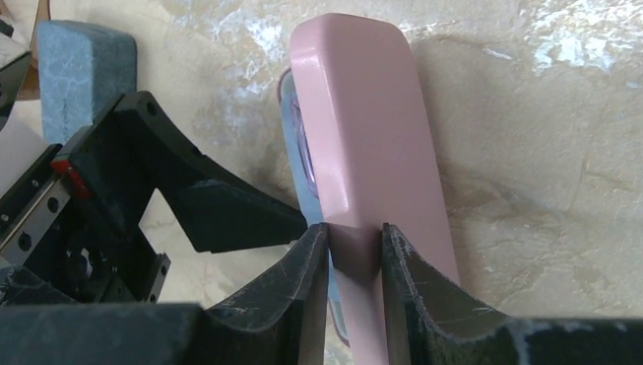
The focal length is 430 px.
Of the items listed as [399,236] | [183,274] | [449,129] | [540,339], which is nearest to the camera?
[540,339]

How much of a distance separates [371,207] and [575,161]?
0.097 metres

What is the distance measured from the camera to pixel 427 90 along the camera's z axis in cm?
20.1

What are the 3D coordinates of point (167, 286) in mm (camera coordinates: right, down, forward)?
(-125, 85, 361)

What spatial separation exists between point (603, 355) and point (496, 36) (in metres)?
0.177

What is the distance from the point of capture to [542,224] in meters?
0.185

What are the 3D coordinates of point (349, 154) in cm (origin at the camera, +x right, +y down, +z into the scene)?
(0.9, -0.9, 13.6)

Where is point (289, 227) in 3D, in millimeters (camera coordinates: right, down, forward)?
(-18, 26, 248)

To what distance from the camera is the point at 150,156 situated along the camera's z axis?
0.227 meters

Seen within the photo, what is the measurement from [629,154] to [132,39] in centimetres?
31.0

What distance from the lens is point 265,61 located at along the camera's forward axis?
25.3cm

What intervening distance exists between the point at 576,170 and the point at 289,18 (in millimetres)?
165

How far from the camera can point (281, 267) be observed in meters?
0.104

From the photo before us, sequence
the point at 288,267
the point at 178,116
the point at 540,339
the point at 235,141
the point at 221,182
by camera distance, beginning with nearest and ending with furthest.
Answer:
the point at 540,339 < the point at 288,267 < the point at 221,182 < the point at 235,141 < the point at 178,116

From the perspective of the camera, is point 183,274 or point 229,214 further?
point 183,274

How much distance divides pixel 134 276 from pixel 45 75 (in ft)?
0.603

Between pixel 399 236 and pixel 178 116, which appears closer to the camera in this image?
pixel 399 236

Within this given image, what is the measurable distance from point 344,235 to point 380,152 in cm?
3.1

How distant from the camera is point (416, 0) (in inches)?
7.69

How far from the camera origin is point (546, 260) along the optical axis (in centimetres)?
18.7

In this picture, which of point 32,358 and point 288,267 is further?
point 288,267

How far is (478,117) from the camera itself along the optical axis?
191 mm

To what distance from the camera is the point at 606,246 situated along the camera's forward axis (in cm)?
17.2
